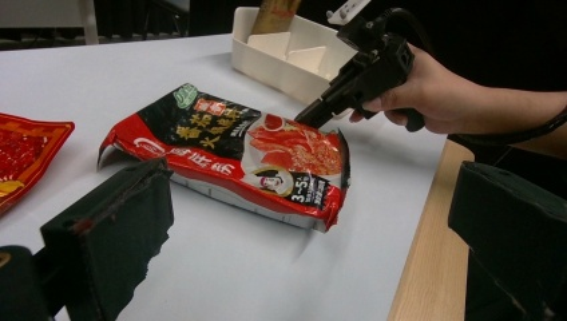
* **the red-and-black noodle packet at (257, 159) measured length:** 19.9 cm
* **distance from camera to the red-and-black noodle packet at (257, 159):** 25.2 cm
